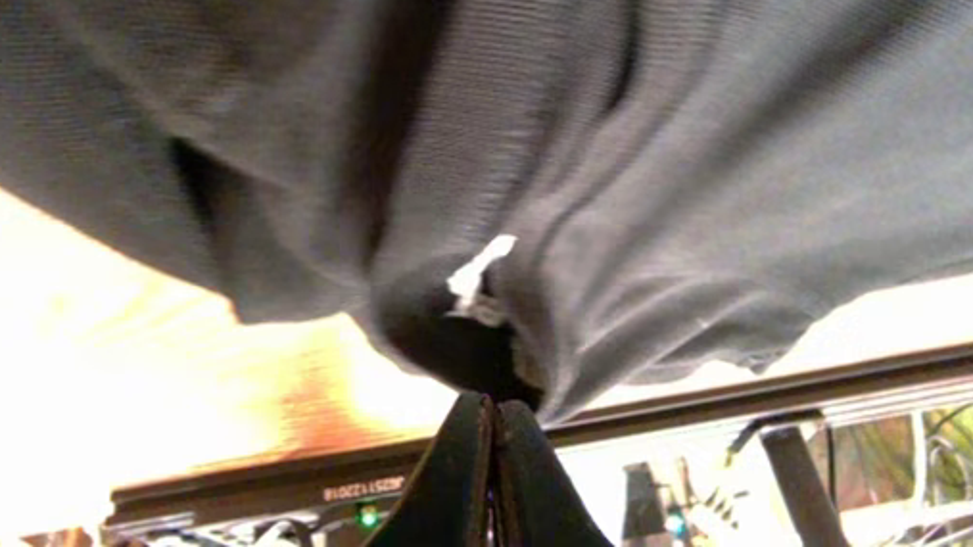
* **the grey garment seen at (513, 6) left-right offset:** right: 0.4 centimeters
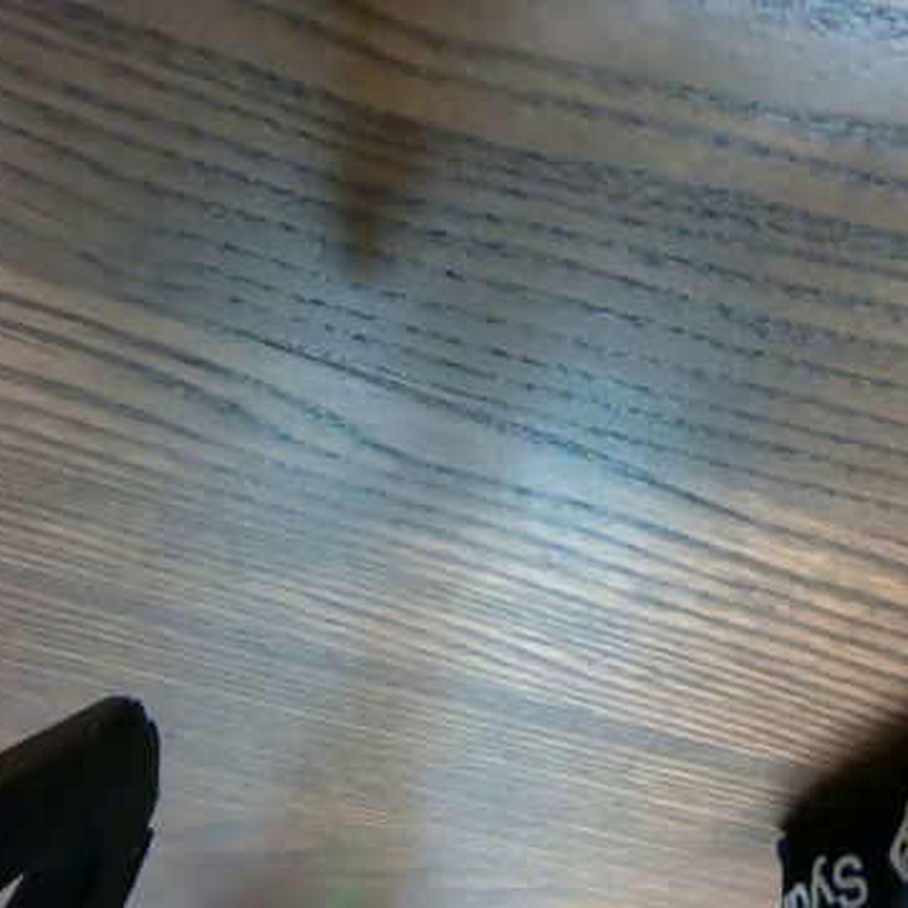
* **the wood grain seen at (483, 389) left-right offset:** left: 1.0 centimeters
